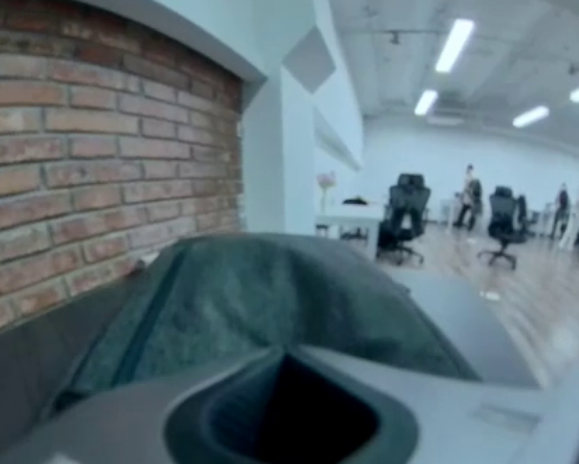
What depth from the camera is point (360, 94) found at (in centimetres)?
402.7

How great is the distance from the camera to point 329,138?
2.075 meters

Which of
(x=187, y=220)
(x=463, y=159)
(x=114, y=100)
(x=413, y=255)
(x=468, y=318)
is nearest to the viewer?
(x=468, y=318)

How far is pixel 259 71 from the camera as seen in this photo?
27.75 inches

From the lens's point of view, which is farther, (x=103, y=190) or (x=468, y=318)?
(x=103, y=190)

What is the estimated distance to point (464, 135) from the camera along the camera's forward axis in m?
4.133

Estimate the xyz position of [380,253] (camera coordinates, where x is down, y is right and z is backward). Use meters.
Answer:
(0.305, 1.307, -2.905)

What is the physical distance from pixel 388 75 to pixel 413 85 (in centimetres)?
67.9

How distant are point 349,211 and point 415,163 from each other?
4.358 meters

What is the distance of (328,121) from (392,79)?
307.9cm

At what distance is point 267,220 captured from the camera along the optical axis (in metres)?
0.911

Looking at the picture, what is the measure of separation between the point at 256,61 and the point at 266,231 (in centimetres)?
69.2

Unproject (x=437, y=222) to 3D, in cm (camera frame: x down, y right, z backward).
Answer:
(-27.1, 379.3, -481.3)

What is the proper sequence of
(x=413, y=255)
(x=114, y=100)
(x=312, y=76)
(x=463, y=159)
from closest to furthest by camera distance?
(x=114, y=100)
(x=312, y=76)
(x=413, y=255)
(x=463, y=159)

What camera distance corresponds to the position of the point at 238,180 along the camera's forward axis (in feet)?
2.865

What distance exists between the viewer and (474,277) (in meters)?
2.060

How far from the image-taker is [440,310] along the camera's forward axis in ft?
1.041

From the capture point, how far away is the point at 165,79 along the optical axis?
48.9cm

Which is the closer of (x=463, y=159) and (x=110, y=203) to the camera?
(x=110, y=203)

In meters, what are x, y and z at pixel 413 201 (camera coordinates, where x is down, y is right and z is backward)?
(-0.372, 1.482, -2.323)

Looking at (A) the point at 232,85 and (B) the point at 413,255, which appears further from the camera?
(B) the point at 413,255

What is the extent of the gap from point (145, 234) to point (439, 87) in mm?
5269

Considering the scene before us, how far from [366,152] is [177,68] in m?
5.394
